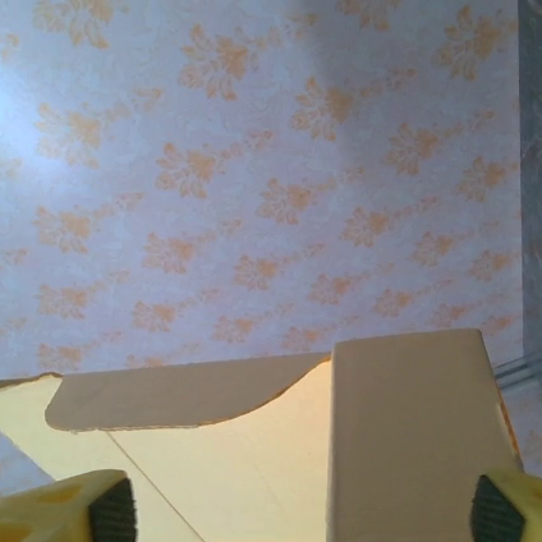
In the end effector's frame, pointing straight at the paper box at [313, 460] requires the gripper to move down.
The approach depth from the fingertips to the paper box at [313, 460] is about 0.08 meters.
